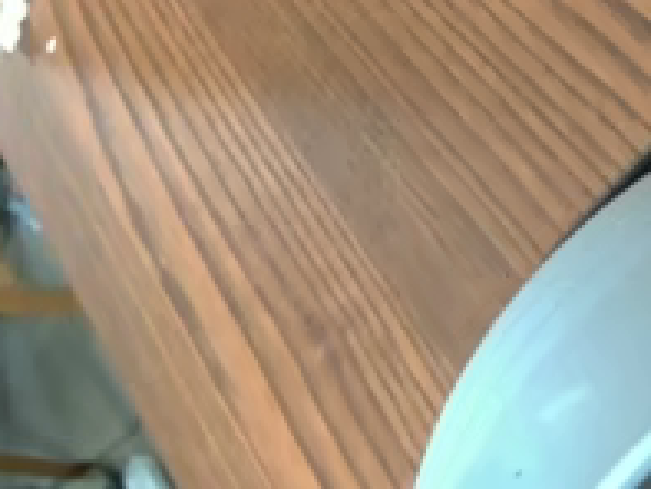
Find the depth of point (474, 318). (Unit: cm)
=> 32.2 centimeters
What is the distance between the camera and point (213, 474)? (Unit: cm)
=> 42.1 centimeters
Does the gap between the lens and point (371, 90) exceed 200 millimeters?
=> yes
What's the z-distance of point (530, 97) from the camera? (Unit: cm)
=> 30.6 centimeters
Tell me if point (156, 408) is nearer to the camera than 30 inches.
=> yes
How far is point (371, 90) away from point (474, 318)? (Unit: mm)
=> 85 millimeters
